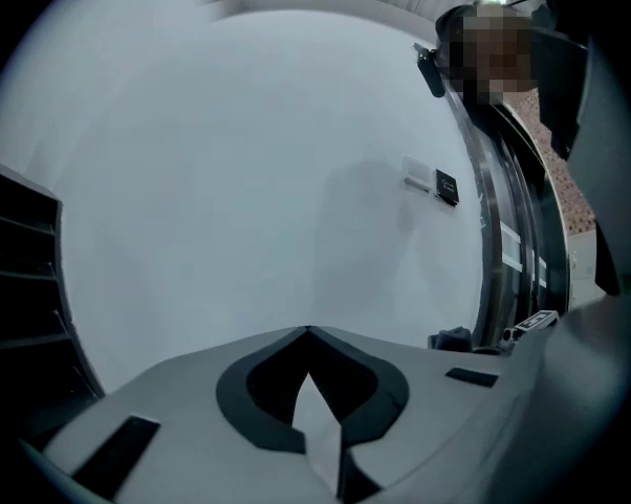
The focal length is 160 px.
Estimate, in the real 3D scene, the distance from the spot at pixel (421, 272) to the spot at pixel (391, 211).
A) 98 millimetres
B) 158 millimetres
B)
Which is at a greater distance from the camera, the spot at pixel (443, 270) or the spot at pixel (277, 326)?
A) the spot at pixel (443, 270)
B) the spot at pixel (277, 326)
A)
Depth order question: does the spot at pixel (295, 320) come after the spot at pixel (391, 211) going away from the camera?
A) Yes
B) No
B)
What is the Euclidean distance between the spot at pixel (406, 147) and the spot at pixel (313, 113)?
A) 288 millimetres
B) 154 millimetres
A)
Estimate depth: the spot at pixel (406, 147).
A) 377 millimetres
B) 192 millimetres
A)
What's the depth of the spot at pixel (313, 113) in this frame?
A) 1047 millimetres
B) 1781 millimetres
C) 616 millimetres
D) 362 millimetres
D)
